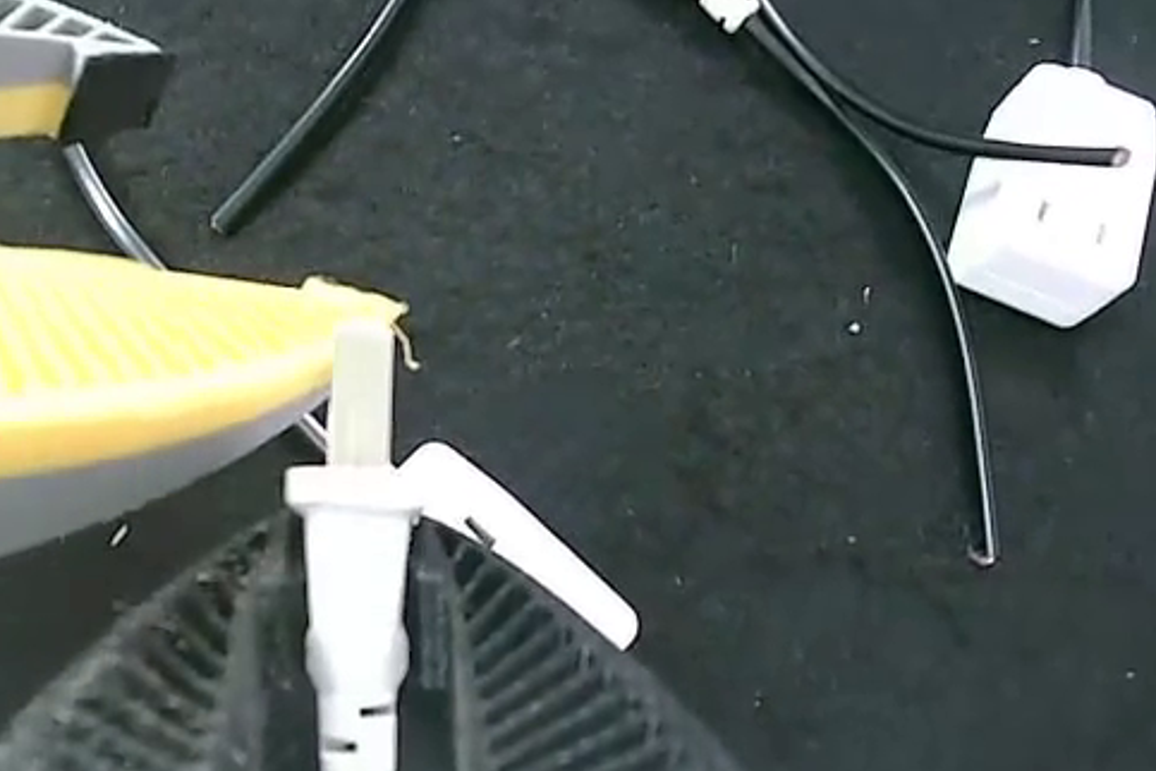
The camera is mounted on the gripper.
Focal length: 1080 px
the plug at (1047, 243) depth (from camera): 21cm
